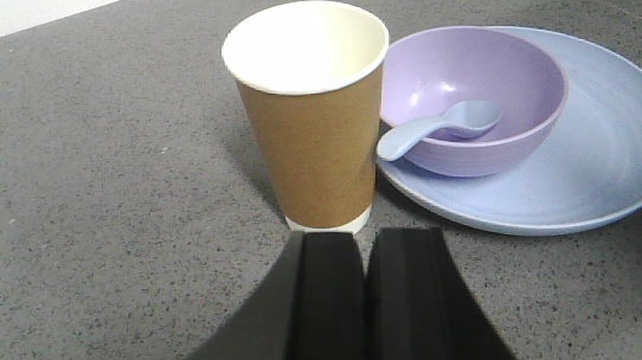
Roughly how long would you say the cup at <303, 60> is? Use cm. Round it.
14 cm.
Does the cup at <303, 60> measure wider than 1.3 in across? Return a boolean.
True
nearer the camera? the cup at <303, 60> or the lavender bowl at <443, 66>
The cup.
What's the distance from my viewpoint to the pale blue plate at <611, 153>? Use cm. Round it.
41 cm.
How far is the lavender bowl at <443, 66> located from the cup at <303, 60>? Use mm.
138 mm.
